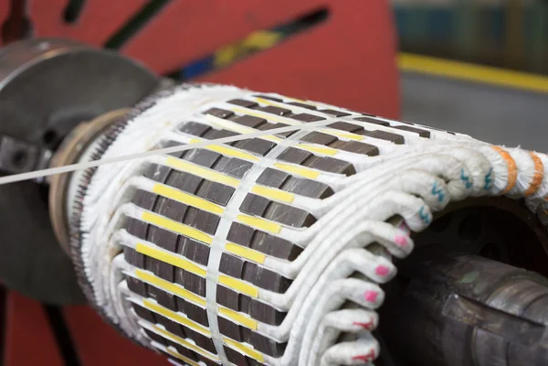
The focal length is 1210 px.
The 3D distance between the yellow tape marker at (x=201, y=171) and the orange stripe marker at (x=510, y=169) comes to 0.3 metres.
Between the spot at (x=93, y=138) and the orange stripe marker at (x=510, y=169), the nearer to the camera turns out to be the orange stripe marker at (x=510, y=169).
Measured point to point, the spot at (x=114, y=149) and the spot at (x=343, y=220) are 0.4 metres apart.
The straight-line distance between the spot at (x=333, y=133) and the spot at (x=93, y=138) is 0.4 metres.
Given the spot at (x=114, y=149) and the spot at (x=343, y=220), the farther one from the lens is the spot at (x=114, y=149).
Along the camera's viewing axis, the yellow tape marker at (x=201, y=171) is 1.3 metres out.
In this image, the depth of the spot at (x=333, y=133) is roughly 1.3 metres.
